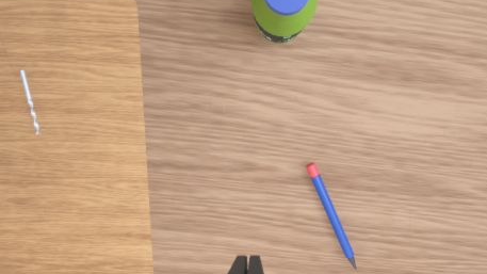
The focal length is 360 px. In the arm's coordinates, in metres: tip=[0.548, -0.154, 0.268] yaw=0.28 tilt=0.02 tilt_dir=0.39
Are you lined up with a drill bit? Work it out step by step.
Drill bit: pixel (29, 98)
Where the gripper would land: (260, 136)
Gap right in the image ≈ -0.232 m
Gap up in the image ≈ 0.045 m
Image right, in the arm's axes = (cos(yaw), sin(yaw)) = (cos(0.28), sin(0.28)) = (0.961, 0.276)
Image up, in the arm's axes = (-sin(yaw), cos(yaw)) = (-0.276, 0.961)
Move = gap right * image right + gap up * image up = -0.232 * (0.961, 0.276) + 0.045 * (-0.276, 0.961) = (-0.235, -0.021) m
New position = tip + move = (0.548, -0.154) + (-0.235, -0.021) = (0.313, -0.175) m
Length of the move = sqrt((-0.235)^2 + (-0.021)^2) = 0.236 m
Lined up (within 0.02 m)? 0.236 >= 0.02, so no
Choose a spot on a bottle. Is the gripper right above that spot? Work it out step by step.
Bottle: pixel (285, 1)
Where the gripper would land: (260, 136)
Gap right in the image ≈ 0.021 m
Gap up in the image ≈ 0.108 m
Image right, in the arm's axes = (cos(yaw), sin(yaw)) = (cos(0.28), sin(0.28)) = (0.961, 0.276)
Image up, in the arm's axes = (-sin(yaw), cos(yaw)) = (-0.276, 0.961)
Move = gap right * image right + gap up * image up = 0.021 * (0.961, 0.276) + 0.108 * (-0.276, 0.961) = (-0.010, 0.110) m
New position = tip + move = (0.548, -0.154) + (-0.010, 0.110) = (0.538, -0.044) m
Length of the move = sqrt((-0.010)^2 + 0.110^2) = 0.110 m
Lined up (within 0.02 m)? 0.110 >= 0.02, so no
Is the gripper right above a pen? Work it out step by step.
Pen: pixel (330, 212)
Where the gripper would land: (260, 136)
Gap right in the image ≈ 0.076 m
Gap up in the image ≈ -0.084 m
Image right, in the arm's axes = (cos(yaw), sin(yaw)) = (cos(0.28), sin(0.28)) = (0.961, 0.276)
Image up, in the arm's axes = (-sin(yaw), cos(yaw)) = (-0.276, 0.961)
Move = gap right * image right + gap up * image up = 0.076 * (0.961, 0.276) + (-0.084) * (-0.276, 0.961) = (0.096, -0.060) m
New position = tip + move = (0.548, -0.154) + (0.096, -0.060) = (0.644, -0.214) m
Length of the move = sqrt(0.096^2 + (-0.060)^2) = 0.113 m
Lined up (within 0.02 m)? 0.113 >= 0.02, so no
